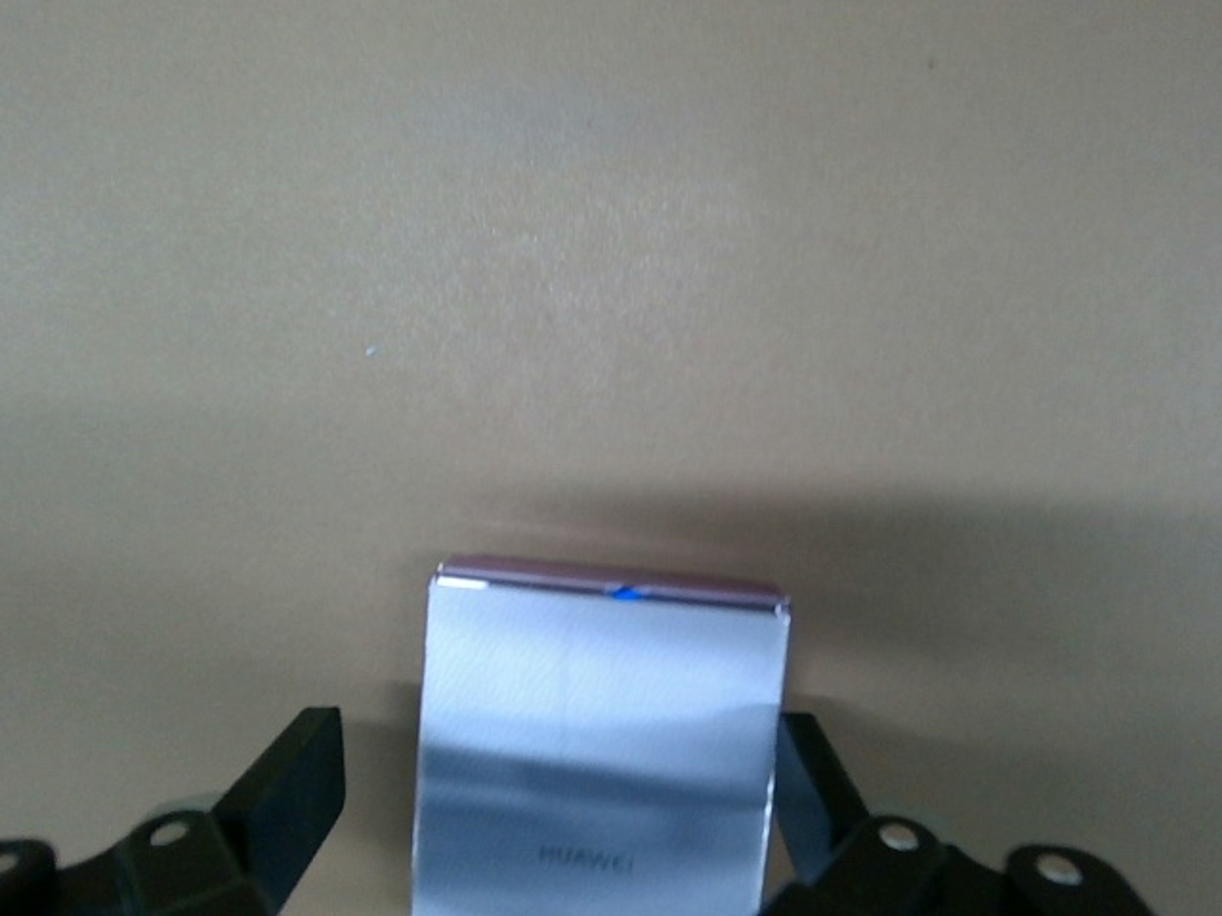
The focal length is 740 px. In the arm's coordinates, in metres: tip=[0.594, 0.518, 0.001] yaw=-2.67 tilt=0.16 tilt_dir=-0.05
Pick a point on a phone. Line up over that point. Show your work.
Phone: pixel (604, 735)
Where the gripper would land: (567, 729)
Gap right in the picture ≈ 0.009 m
Gap up in the picture ≈ 0.003 m
Picture right, in the arm's axes = (cos(yaw), sin(yaw)) = (cos(-2.67), sin(-2.67)) = (-0.891, -0.454)
Picture up, in the arm's axes = (-sin(yaw), cos(yaw)) = (0.454, -0.891)
Move = gap right · picture right + gap up · picture up = 0.009 · (-0.891, -0.454) + 0.003 · (0.454, -0.891) = (-0.007, -0.007) m
Target = tip + move = (0.594, 0.518) + (-0.007, -0.007) = (0.587, 0.511) m
Length of the move = √((-0.007)² + (-0.007)²) = 0.010 m
Lined up to begin with (within 0.02 m)? 0.010 < 0.02, so yes
